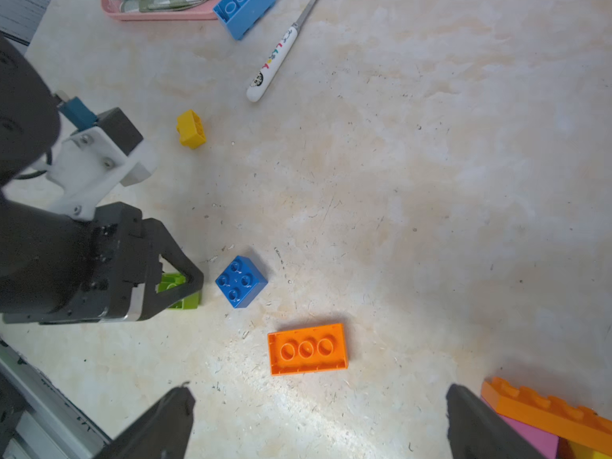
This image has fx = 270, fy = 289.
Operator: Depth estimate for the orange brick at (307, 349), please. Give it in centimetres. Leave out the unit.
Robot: 21.6
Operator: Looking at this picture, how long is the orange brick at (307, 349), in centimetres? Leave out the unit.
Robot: 6.4
